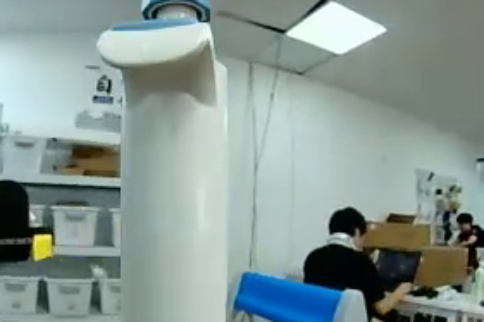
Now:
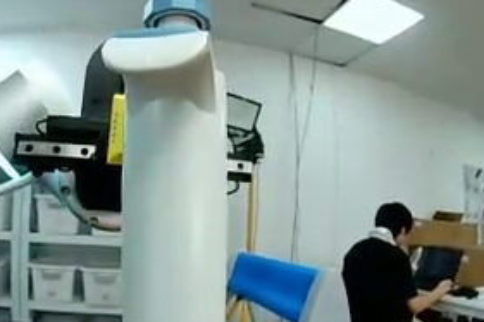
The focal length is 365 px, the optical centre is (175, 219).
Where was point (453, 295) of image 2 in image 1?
[414, 295]
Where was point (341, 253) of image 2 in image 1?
[300, 259]
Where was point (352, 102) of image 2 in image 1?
[309, 110]
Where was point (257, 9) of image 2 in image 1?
[222, 18]
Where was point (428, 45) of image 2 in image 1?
[388, 56]
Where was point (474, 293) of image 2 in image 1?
[434, 293]
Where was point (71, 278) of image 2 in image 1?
[35, 288]
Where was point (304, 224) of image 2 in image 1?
[261, 230]
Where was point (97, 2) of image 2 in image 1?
[62, 5]
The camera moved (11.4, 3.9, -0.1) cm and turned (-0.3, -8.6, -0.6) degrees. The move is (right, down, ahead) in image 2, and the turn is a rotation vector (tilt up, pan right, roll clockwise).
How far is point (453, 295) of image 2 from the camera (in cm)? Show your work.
In image 1: (414, 295)
Lens distortion: too large to triangulate
Estimated depth ≈ 148.1 cm
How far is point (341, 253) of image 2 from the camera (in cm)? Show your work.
In image 1: (300, 259)
Lens distortion: too large to triangulate
Estimated depth ≈ 295.3 cm
